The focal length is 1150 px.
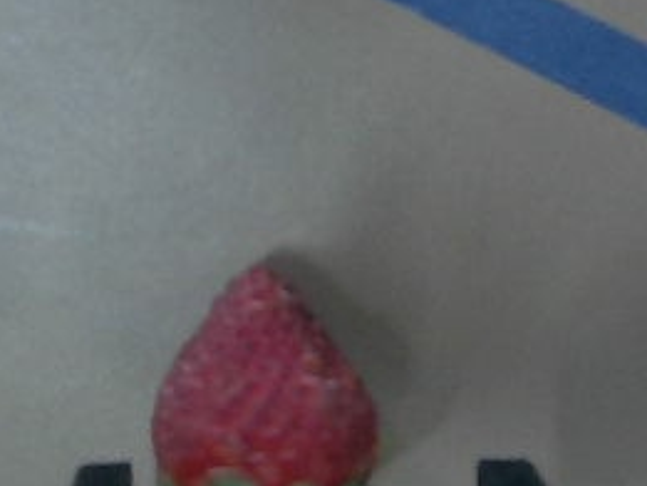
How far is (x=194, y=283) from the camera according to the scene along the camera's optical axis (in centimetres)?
17.1

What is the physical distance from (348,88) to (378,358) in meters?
0.040

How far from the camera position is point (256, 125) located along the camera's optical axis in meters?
0.162

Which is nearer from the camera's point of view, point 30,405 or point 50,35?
point 50,35

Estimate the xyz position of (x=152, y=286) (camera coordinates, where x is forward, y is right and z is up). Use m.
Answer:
(0.172, -0.026, -0.007)

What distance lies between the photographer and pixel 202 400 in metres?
0.151

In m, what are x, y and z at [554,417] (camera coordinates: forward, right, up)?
(0.171, 0.032, -0.025)

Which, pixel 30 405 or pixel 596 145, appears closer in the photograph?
pixel 596 145

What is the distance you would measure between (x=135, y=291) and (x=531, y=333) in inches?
2.27

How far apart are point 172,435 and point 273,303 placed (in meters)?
0.022

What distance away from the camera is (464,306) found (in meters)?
0.167

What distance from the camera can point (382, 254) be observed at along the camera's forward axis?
16.6 centimetres

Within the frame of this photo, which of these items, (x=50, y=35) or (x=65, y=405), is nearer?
(x=50, y=35)

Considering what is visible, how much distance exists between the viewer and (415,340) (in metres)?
0.170

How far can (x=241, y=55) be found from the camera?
0.158 meters

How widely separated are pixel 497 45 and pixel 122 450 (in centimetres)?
8.5

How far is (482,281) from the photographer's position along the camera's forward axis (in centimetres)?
16.5

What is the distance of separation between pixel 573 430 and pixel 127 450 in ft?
0.221

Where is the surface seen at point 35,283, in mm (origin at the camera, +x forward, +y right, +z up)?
(175, -44, -6)

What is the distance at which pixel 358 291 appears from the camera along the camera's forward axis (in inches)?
6.63

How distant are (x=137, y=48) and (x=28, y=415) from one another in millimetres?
63
